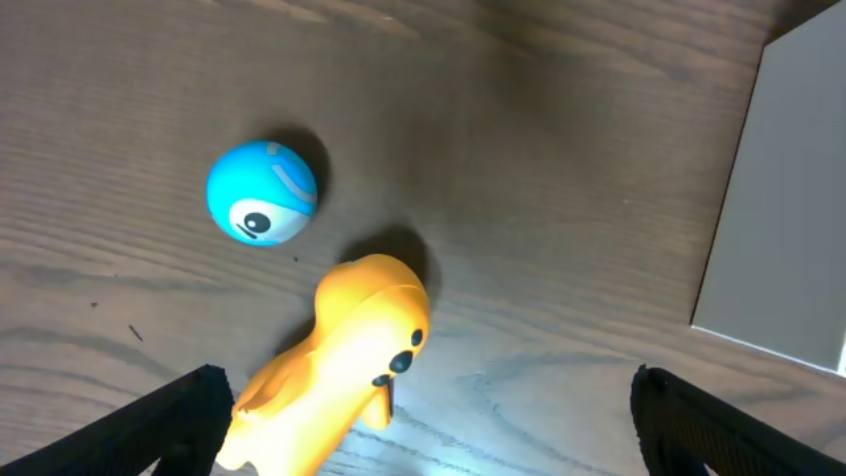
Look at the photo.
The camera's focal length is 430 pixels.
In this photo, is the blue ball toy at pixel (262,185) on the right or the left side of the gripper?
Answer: left
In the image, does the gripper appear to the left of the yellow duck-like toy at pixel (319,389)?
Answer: no
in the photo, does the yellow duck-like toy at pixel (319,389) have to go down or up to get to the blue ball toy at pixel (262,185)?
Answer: up
